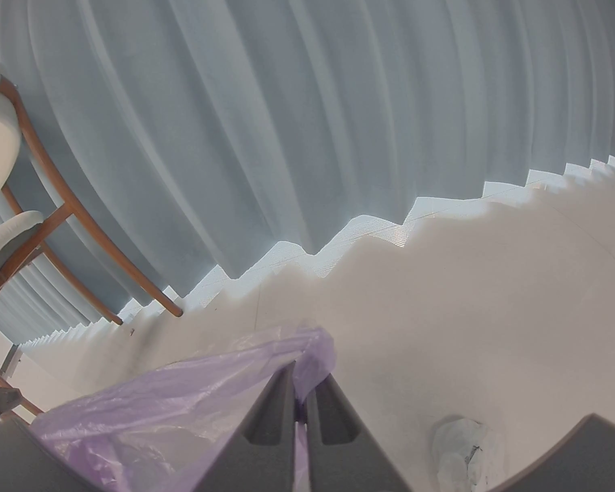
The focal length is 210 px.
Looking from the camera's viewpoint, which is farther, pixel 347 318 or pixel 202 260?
pixel 202 260

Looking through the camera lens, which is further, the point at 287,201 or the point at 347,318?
the point at 287,201

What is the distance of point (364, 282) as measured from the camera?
0.40 metres

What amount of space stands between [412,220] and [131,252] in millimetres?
718

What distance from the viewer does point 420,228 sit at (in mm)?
465

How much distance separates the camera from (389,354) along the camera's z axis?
27.6 cm

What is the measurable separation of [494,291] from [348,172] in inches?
14.72

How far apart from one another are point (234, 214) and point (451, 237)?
48.3 cm

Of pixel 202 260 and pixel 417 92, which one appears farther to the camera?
pixel 202 260

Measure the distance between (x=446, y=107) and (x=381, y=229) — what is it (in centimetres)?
31.5

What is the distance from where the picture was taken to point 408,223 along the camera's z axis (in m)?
0.49

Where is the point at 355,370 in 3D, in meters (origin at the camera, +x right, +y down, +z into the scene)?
(0.072, 0.182, 0.276)

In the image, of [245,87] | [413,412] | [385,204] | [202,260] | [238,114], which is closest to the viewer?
[413,412]

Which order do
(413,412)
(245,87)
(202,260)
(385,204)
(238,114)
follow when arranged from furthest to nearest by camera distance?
1. (202,260)
2. (385,204)
3. (238,114)
4. (245,87)
5. (413,412)

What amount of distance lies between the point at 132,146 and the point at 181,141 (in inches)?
6.20

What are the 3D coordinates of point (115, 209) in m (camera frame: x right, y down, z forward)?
(-0.432, -0.087, 0.364)

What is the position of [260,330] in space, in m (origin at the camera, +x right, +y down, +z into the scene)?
(-0.093, 0.167, 0.393)

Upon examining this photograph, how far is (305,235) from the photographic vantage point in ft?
1.47

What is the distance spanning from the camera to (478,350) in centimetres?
22.5

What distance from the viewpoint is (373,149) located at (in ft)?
1.29

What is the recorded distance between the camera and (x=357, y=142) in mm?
408

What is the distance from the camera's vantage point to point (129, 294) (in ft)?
1.94

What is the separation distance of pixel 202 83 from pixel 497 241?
0.67 meters
